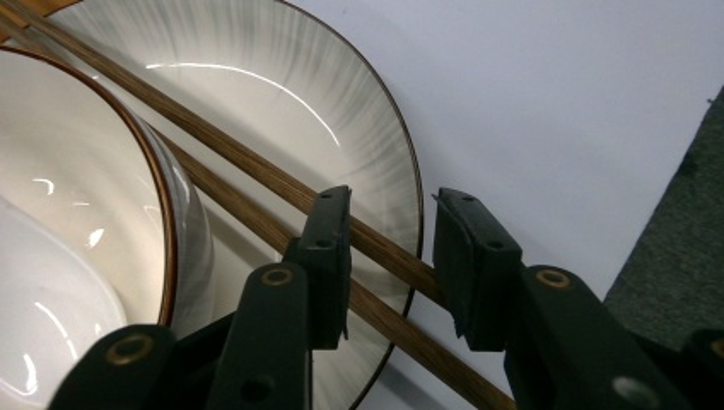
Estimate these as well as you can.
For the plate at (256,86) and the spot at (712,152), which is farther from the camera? The spot at (712,152)
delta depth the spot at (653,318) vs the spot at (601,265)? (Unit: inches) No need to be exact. 22 inches
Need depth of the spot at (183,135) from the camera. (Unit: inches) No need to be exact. 6 inches
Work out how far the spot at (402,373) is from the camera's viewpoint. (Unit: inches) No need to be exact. 5 inches
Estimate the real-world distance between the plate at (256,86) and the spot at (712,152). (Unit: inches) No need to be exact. 39 inches
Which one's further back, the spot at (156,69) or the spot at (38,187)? The spot at (156,69)
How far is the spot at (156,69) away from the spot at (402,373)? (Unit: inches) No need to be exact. 6 inches
